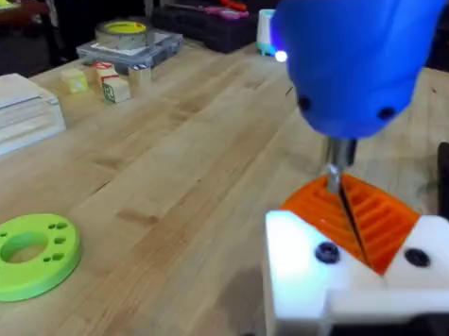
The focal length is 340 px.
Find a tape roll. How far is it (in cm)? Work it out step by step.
Location: (121, 35)
Opposite edges: (95, 35), (147, 35)
Size in the image = 147 - 95 = 52 px
True size ≈ 9.8 cm
Depth = focal length × true size / size in the image = 340 × 9.8 / 52 = 64.1 cm
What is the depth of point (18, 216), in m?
0.362
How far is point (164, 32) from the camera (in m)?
0.772
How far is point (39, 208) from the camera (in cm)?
37.4
